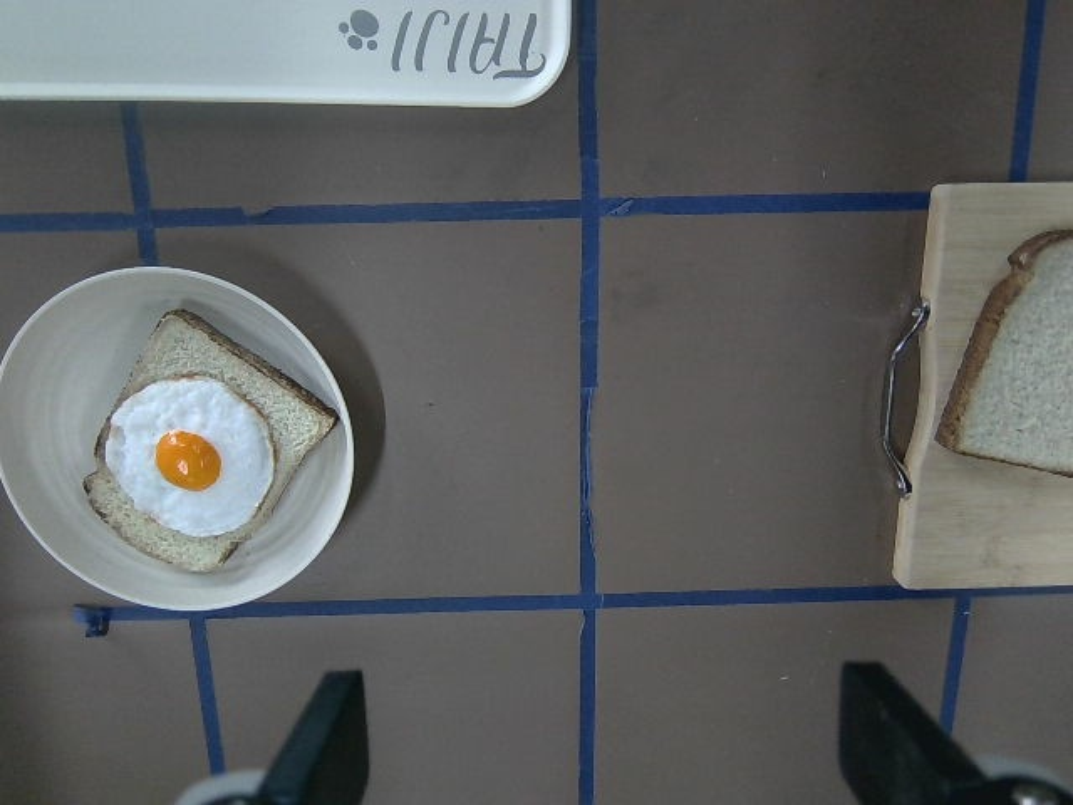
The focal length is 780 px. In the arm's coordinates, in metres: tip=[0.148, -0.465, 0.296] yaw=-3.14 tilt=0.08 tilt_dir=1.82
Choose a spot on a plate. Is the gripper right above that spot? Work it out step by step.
Plate: at (69, 361)
Spot straight below the gripper: (551, 407)
Offset right in the image ≈ -0.269 m
Offset up in the image ≈ 0.035 m
Image right, in the arm's axes = (cos(yaw), sin(yaw)) = (cos(-3.14), sin(-3.14)) = (-1.000, -0.002)
Image up, in the arm's axes = (-sin(yaw), cos(yaw)) = (0.002, -1.000)
Move = offset right × image right + offset up × image up = -0.269 × (-1.000, -0.002) + 0.035 × (0.002, -1.000) = (0.269, -0.034) m
Goal = tip + move = (0.148, -0.465) + (0.269, -0.034) = (0.417, -0.499) m
Length of the move = √(0.269² + (-0.034)²) = 0.271 m
Lined up (within 0.02 m)? 0.271 ≥ 0.02, so no
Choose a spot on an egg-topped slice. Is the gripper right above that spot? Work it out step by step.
Egg-topped slice: at (188, 448)
Spot straight below the gripper: (551, 407)
Offset right in the image ≈ -0.198 m
Offset up in the image ≈ -0.011 m
Image right, in the arm's axes = (cos(yaw), sin(yaw)) = (cos(-3.14), sin(-3.14)) = (-1.000, -0.002)
Image up, in the arm's axes = (-sin(yaw), cos(yaw)) = (0.002, -1.000)
Move = offset right × image right + offset up × image up = -0.198 × (-1.000, -0.002) + (-0.011) × (0.002, -1.000) = (0.198, 0.011) m
Goal = tip + move = (0.148, -0.465) + (0.198, 0.011) = (0.346, -0.454) m
Length of the move = √(0.198² + 0.011²) = 0.198 m
Lined up (within 0.02 m)? 0.198 ≥ 0.02, so no
